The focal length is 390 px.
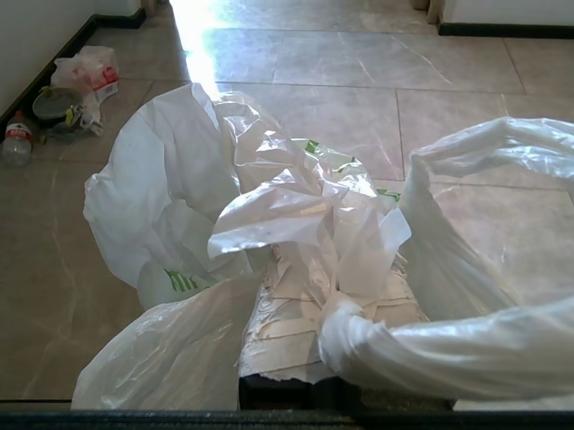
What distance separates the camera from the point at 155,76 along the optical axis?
1.342 meters

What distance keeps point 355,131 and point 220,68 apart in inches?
22.21

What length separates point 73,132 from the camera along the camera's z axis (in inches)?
45.51

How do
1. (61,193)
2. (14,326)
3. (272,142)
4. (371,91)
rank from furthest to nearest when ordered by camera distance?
(371,91) > (61,193) > (14,326) > (272,142)

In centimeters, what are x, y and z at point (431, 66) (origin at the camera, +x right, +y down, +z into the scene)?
(49.8, -51.2, 132.2)

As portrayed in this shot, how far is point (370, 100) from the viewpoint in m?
1.214

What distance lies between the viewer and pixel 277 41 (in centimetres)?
146.1

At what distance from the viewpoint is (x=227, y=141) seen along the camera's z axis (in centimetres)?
18.2

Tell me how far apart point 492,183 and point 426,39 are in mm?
728

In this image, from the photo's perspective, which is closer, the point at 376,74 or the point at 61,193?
the point at 61,193

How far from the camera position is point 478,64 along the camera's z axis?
4.320 feet

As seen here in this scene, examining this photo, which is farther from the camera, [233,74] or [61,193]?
[233,74]

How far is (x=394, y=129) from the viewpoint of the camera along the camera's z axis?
112.3 cm

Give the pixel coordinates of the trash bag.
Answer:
(290, 203)

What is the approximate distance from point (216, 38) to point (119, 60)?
36.9 cm

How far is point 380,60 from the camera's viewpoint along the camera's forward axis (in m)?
1.355

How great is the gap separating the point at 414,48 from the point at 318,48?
35.0cm

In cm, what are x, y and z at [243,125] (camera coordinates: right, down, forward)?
(-2.1, -4.3, 18.4)
